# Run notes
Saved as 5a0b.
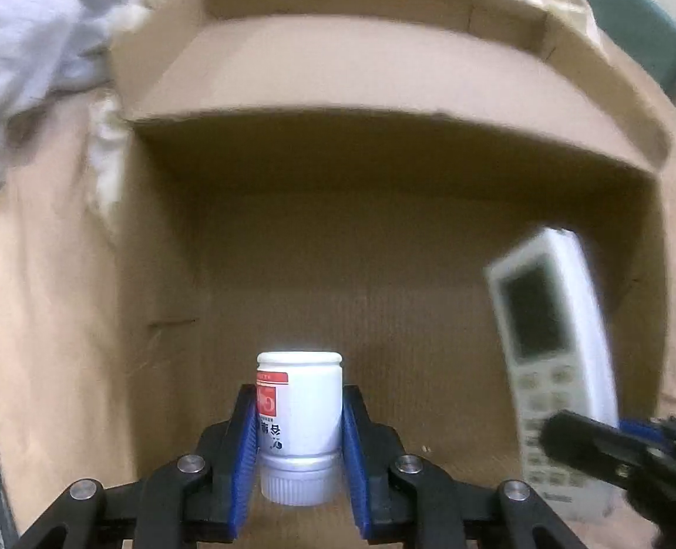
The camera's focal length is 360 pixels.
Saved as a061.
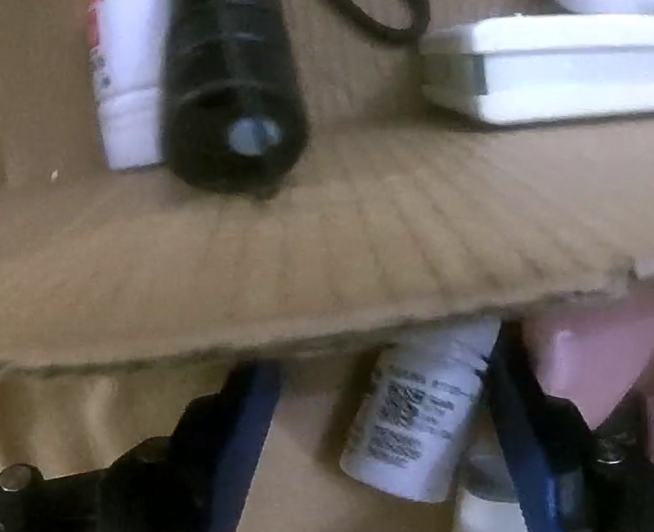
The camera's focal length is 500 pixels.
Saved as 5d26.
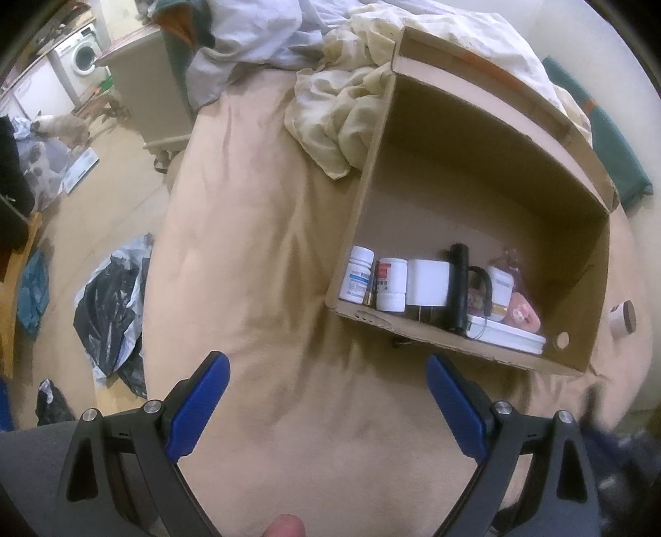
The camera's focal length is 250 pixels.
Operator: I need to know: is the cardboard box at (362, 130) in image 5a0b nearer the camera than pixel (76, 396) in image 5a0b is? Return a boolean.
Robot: True
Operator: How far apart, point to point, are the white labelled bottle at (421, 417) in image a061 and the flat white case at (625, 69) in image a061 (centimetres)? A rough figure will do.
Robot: 8 cm.
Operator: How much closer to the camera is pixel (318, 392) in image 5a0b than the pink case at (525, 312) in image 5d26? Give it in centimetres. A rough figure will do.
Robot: 11 cm.
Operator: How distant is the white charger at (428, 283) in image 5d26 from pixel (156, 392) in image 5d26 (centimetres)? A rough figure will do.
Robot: 27 cm.
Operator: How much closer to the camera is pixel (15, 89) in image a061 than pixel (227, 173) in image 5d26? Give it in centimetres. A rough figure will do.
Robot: 16 cm.
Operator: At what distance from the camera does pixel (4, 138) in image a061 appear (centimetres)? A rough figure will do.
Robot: 11 cm.
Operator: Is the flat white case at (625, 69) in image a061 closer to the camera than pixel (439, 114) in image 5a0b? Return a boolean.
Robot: True
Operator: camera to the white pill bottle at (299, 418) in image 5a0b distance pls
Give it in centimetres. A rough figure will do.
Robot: 10 cm.
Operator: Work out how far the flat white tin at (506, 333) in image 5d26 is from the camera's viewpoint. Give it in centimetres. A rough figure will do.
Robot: 20 cm.
